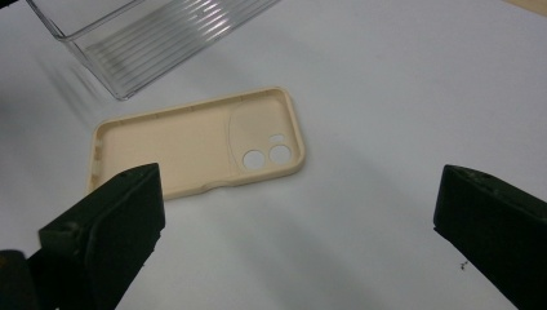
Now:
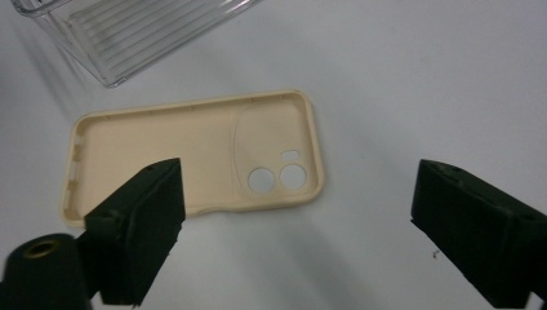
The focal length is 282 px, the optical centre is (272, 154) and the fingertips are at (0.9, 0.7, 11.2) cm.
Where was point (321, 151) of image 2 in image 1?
[301, 132]
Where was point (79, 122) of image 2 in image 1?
[98, 128]
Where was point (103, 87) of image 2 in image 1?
[116, 100]
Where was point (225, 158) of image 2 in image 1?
[221, 145]
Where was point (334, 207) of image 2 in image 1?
[315, 173]
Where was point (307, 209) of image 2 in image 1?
[293, 178]
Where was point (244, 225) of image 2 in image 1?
[240, 195]
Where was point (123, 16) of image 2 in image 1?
[130, 45]
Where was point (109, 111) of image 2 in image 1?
[122, 117]
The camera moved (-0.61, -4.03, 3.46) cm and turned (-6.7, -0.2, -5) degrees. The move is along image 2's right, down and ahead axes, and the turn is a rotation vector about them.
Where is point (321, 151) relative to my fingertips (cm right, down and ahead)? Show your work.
In image 1: (301, 132)
Lens distortion: small
Corrected for the turn = (301, 132) rotated by (6.7, 0.2, 5) degrees = (306, 101)
Shift in y = 101 - 151 = -50 px
Pixels from centre = 101 - 154 = -53 px
Depth = (focal length * move down - pixels from centre * move ahead) / shift = (282 * (-4.03) - (-53) * 3.46) / (-50) = (-1136.46 - (-183.38)) / (-50) = -953.08 / (-50) = 19.1 cm
Right of the camera = (x - centre x) * depth / focal length = (321 - 272) * 19.1 / 282 = 3.3 cm
Down from the camera = (y - centre y) * depth / focal length = (151 - 154) * 19.1 / 282 = -0.2 cm
Offset = (right, down, depth) - fingertips = (3.3, -0.2, 19.1) - (0.9, 0.7, 11.2) = (2.4, -0.9, 7.9) cm
Between the fingers? no
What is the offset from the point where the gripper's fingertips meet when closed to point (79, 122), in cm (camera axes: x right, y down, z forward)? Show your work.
In image 1: (98, 128)
Lens distortion: small
Corrected for the turn = (98, 128) rotated by (6.7, 0.2, 5) degrees = (100, 79)
Shift in y = 79 - 122 = -43 px
Pixels from centre = 79 - 154 = -75 px
Depth = (focal length * move down - pixels from centre * move ahead) / shift = (282 * (-4.03) - (-75) * 3.46) / (-43) = (-1136.46 - (-259.5)) / (-43) = -876.96 / (-43) = 20.4 cm
Right of the camera: about -14.2 cm
Down from the camera: about -2.4 cm
Offset = (right, down, depth) - fingertips = (-14.2, -2.4, 20.4) - (0.9, 0.7, 11.2) = (-15.1, -3.1, 9.2) cm
Between the fingers? no
